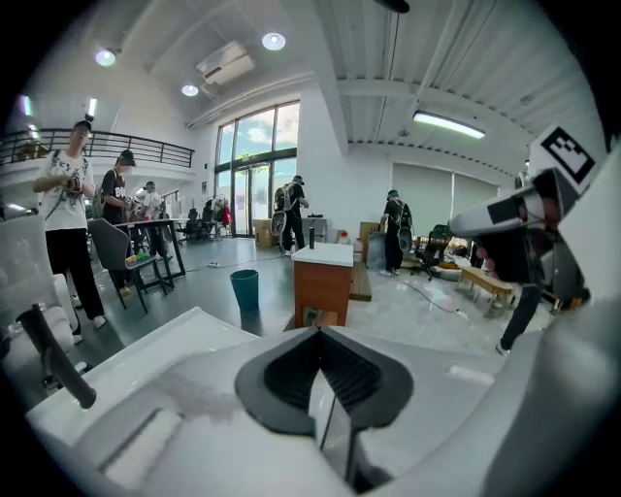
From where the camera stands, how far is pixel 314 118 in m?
2.930

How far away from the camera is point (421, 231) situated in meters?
3.126

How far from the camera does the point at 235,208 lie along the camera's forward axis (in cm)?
442.4

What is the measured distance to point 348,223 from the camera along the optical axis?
3362 mm

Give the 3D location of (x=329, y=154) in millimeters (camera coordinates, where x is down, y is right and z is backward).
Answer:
(-2328, 326, -3103)

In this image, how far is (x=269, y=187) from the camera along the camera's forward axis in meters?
3.931

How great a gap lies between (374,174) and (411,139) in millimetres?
1131

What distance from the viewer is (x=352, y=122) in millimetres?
2092

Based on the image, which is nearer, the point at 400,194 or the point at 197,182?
the point at 400,194

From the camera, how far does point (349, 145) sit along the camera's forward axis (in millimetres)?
2932

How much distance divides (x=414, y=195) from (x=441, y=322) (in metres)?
2.908

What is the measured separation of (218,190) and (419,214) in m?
6.225

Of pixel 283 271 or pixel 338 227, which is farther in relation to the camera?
pixel 338 227

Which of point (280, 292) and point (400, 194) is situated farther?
point (400, 194)

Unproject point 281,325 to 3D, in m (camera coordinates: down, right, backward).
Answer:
(0.510, -0.235, -0.946)

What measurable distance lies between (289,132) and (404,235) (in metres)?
4.003

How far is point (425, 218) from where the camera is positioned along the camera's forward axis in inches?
119.50

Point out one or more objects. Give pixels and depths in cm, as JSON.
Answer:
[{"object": "wooden cabinet", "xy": [322, 281], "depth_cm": 93.5}, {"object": "teal bin", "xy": [245, 287], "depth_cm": 100.9}]
